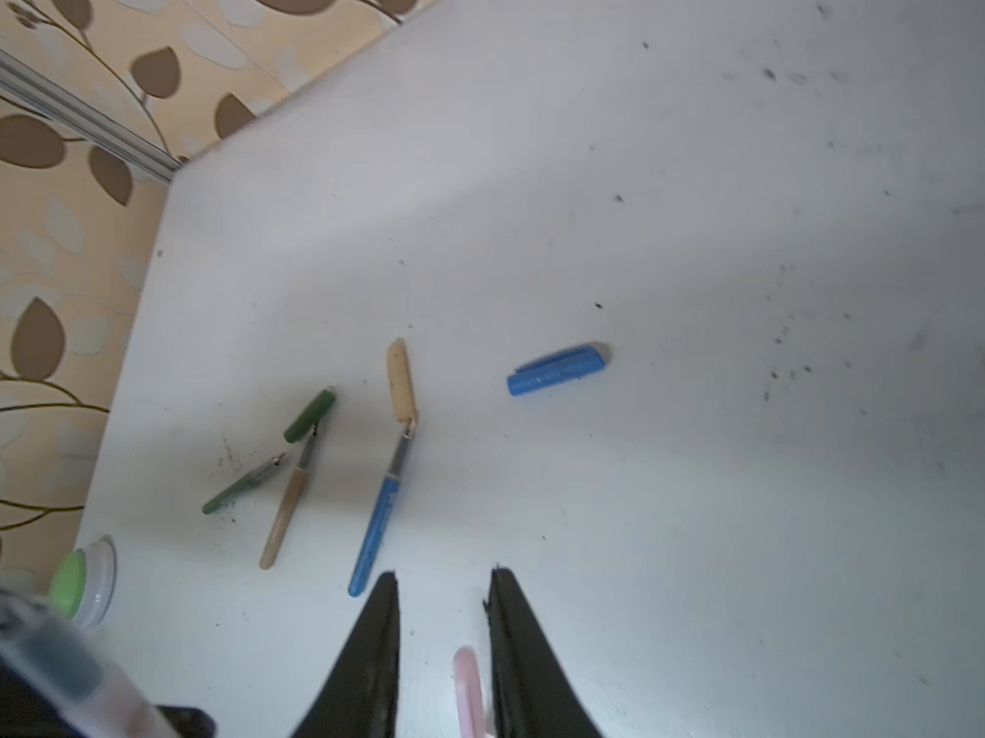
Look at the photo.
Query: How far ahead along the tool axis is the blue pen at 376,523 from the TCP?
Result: 14.7 centimetres
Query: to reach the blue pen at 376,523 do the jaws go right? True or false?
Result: False
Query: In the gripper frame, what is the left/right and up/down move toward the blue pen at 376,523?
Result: Left 4.4 centimetres; down 13.8 centimetres
